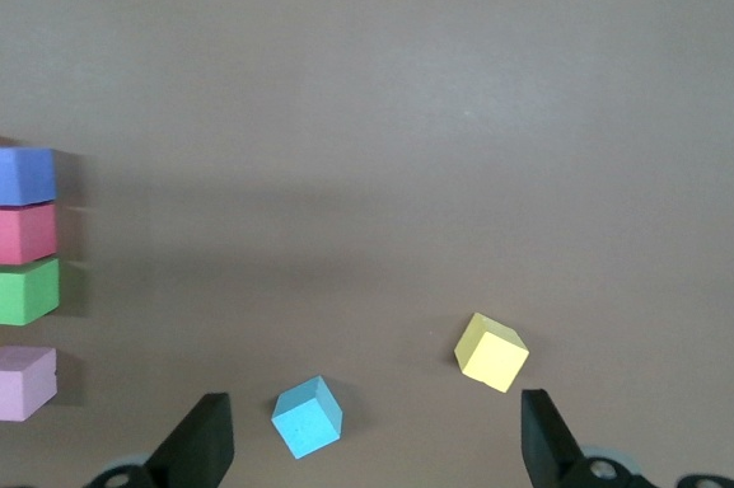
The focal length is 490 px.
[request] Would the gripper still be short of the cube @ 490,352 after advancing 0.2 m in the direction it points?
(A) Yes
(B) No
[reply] (A)
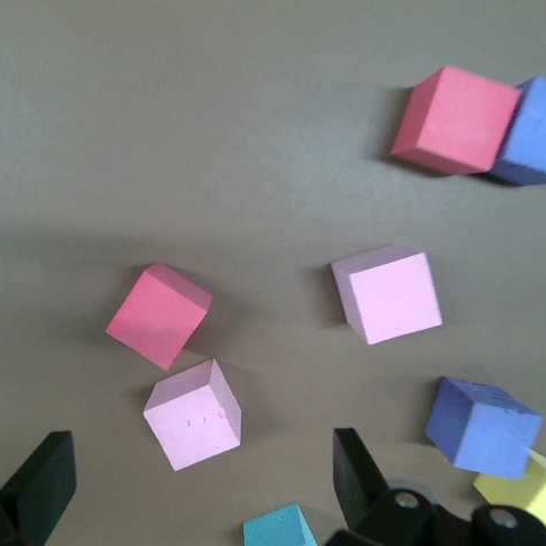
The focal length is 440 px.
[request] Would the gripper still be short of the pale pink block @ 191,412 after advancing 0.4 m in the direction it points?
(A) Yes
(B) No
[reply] (B)
